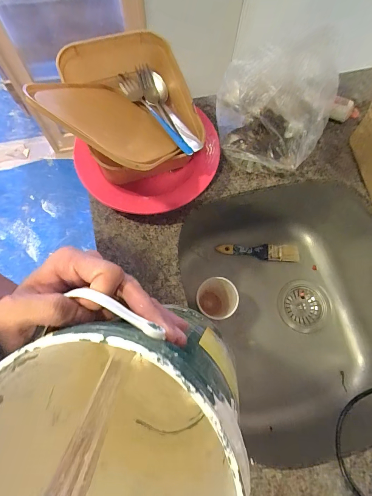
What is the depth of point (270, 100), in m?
0.401
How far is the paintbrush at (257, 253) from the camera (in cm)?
64.4
